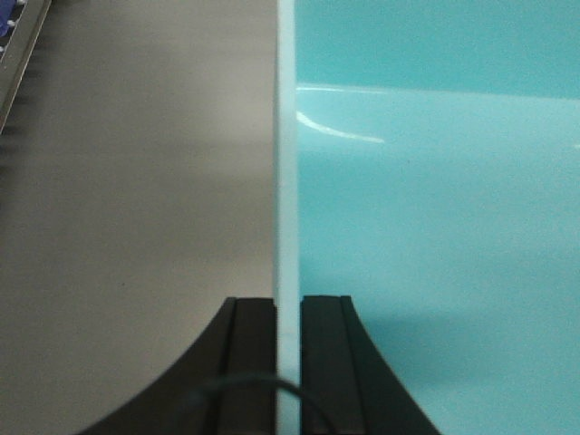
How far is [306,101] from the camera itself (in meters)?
0.384

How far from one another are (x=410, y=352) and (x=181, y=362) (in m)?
0.141

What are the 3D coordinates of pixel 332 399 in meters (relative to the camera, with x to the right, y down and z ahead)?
(0.009, 0.033, 0.073)

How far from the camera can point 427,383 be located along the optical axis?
182 mm

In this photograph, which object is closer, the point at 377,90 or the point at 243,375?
the point at 243,375

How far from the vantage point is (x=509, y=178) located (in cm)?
36.3

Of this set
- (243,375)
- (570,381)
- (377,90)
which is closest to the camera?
(243,375)

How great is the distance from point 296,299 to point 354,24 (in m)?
0.161

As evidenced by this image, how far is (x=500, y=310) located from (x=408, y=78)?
0.659 feet

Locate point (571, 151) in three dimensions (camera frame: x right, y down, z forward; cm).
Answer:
(26.4, -4.2, 40.9)

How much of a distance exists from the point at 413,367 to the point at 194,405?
0.467 ft

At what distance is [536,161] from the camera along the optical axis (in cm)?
39.1

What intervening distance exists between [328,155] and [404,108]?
100mm

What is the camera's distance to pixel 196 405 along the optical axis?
7.1cm

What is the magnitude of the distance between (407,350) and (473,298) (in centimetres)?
6.4

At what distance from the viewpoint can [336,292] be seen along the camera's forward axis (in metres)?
0.231

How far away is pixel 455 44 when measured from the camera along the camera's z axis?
0.899 ft

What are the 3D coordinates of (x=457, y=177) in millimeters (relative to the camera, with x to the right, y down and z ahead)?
(139, -16, 352)

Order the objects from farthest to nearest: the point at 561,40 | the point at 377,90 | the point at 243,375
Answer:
1. the point at 377,90
2. the point at 561,40
3. the point at 243,375

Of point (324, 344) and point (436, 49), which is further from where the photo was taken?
point (436, 49)

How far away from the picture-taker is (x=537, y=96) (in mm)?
454

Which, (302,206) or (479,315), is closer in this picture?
(479,315)

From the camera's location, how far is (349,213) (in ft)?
0.987
